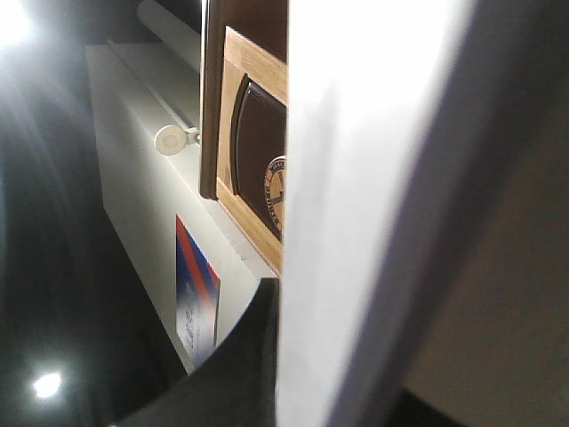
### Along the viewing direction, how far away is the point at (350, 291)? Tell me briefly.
Maybe 55 mm.

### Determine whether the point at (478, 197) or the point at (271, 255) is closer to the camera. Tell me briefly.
Pretty sure it's the point at (478, 197).

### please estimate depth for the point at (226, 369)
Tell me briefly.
Approximately 74 mm.

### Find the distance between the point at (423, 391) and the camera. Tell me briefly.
Its depth is about 734 mm.

